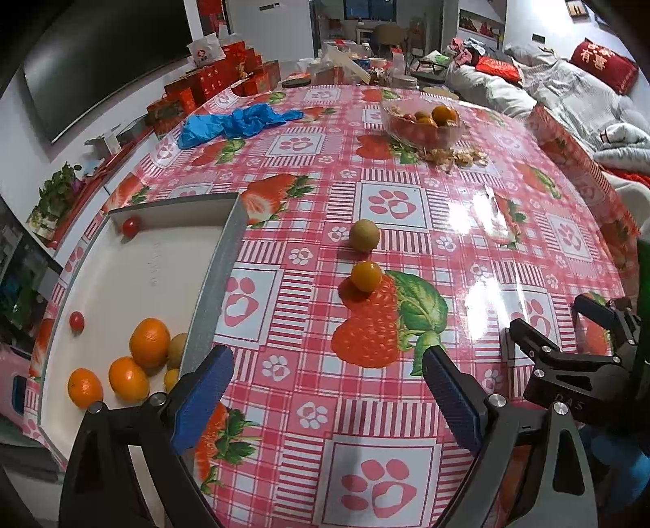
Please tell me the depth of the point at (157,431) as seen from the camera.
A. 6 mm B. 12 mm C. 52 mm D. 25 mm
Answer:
C. 52 mm
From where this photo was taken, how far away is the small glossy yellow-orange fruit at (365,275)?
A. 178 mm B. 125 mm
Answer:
A. 178 mm
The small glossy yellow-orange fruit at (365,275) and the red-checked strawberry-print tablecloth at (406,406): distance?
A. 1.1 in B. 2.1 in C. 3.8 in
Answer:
C. 3.8 in
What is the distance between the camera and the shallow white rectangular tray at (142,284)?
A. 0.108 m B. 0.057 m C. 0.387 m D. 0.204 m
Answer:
D. 0.204 m
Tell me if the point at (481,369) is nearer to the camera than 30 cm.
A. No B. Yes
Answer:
B. Yes
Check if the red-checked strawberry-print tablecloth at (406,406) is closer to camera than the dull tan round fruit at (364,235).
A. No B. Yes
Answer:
B. Yes
